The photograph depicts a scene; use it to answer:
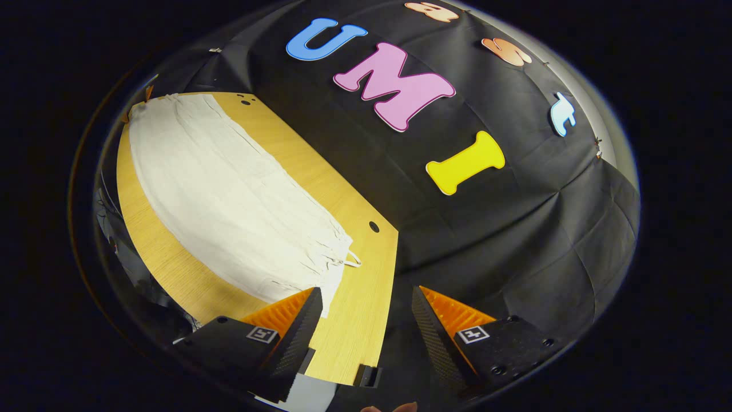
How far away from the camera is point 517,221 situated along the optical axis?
639 millimetres

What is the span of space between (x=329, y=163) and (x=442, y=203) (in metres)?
0.523

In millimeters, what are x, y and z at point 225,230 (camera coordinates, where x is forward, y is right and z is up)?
(244, -242, -39)

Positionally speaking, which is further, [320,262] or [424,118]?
[424,118]

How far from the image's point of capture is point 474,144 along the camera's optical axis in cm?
56.1

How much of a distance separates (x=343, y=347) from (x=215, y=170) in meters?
0.485

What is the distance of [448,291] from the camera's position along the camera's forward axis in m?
0.696

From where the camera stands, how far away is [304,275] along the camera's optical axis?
31.9 centimetres

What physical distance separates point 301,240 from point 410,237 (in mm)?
608

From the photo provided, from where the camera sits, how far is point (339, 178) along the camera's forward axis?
75.7cm

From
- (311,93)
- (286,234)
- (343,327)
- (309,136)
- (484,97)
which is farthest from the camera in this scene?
(309,136)

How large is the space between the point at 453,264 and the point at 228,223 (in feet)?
2.800

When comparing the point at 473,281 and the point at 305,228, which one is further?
the point at 473,281

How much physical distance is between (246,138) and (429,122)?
623mm

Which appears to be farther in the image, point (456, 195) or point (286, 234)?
point (456, 195)

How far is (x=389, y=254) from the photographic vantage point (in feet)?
2.084

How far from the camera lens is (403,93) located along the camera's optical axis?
0.523 metres

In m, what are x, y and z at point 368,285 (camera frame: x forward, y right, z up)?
(0.435, 0.003, -0.215)

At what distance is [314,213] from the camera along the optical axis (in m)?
0.473

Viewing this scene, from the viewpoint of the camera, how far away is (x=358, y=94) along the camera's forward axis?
21.93 inches

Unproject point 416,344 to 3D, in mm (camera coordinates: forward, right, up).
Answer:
(549, 202, -627)

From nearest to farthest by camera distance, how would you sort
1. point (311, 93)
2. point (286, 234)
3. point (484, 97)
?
point (286, 234) → point (484, 97) → point (311, 93)

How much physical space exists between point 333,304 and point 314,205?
0.297 meters
